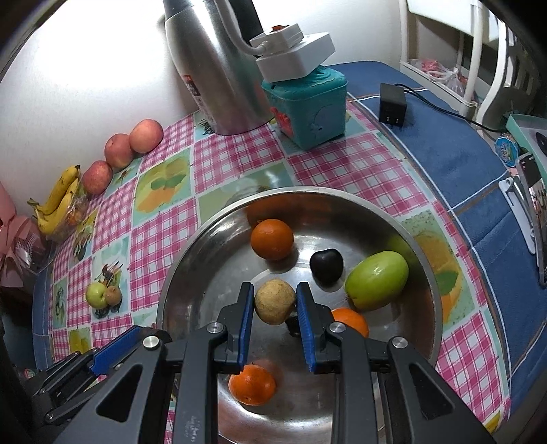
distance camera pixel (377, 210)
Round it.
~15 cm
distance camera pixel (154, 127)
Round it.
~32 cm
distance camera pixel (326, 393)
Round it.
~13 cm
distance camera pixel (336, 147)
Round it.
~23 cm
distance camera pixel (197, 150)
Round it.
~30 cm
